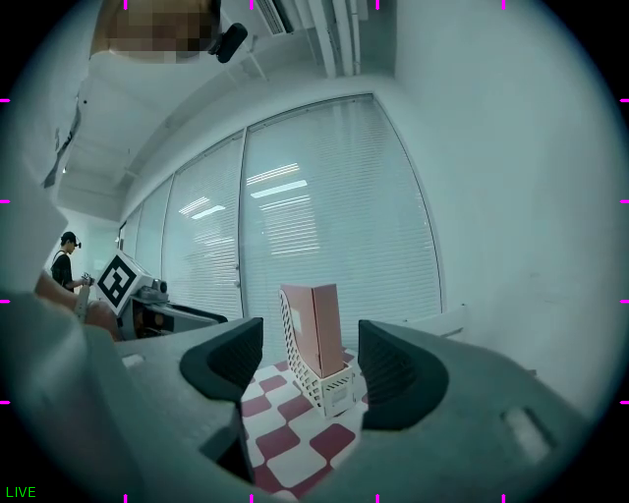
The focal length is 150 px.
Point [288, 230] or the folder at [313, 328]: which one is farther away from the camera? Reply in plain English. I'd go with point [288, 230].
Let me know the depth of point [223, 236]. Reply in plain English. It's roughly 35.8 inches from the lens.
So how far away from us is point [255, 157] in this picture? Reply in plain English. 37.5 inches.
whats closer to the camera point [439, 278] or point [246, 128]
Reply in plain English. That's point [439, 278].
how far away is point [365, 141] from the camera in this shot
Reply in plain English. 30.0 inches from the camera.
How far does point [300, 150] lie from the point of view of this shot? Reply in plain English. Approximately 34.1 inches.
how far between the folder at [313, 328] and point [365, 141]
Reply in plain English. It's about 39.4 inches.
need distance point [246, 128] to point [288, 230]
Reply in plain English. approx 40.3 inches
